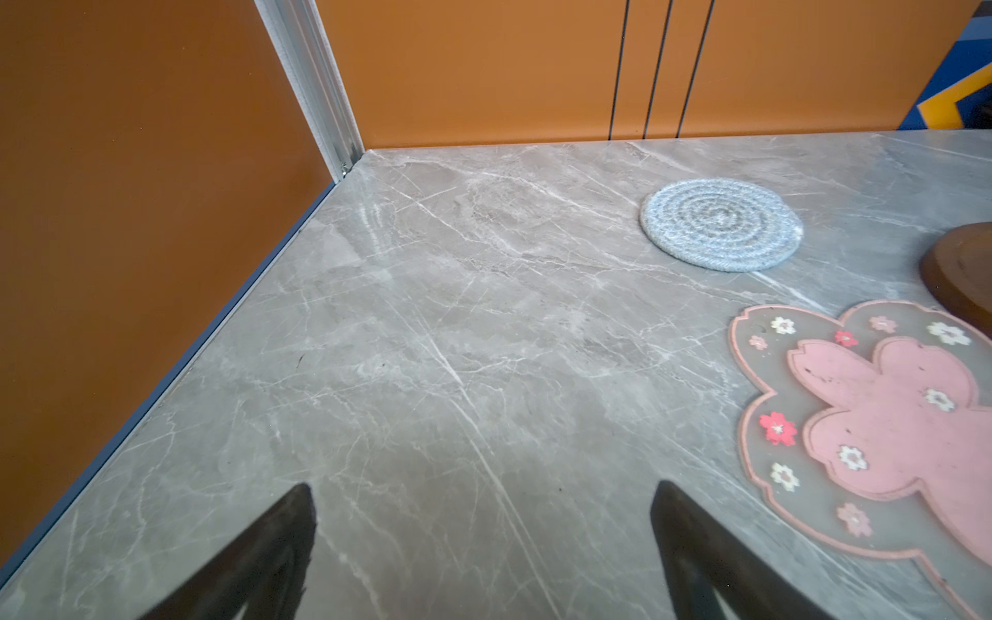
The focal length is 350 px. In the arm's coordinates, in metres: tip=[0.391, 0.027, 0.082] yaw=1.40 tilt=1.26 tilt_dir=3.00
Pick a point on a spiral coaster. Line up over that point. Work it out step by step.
Spiral coaster: at (718, 222)
Going straight down, the gripper lands at: (498, 564)
Gap right in the picture ≈ 0.172 m
Gap up in the picture ≈ 0.187 m
Picture right, in the arm's axes = (cos(yaw), sin(yaw)) = (cos(1.40), sin(1.40)) = (0.170, 0.985)
Picture up, in the arm's axes = (-sin(yaw), cos(yaw)) = (-0.985, 0.170)
Move = gap right · picture right + gap up · picture up = 0.172 · (0.170, 0.985) + 0.187 · (-0.985, 0.170) = (-0.155, 0.201) m
Target = tip + move = (0.391, 0.027) + (-0.155, 0.201) = (0.236, 0.228) m
Length of the move = √((-0.155)² + 0.201²) = 0.254 m
Already lined up (within 0.02 m)? 0.254 ≥ 0.02, so no
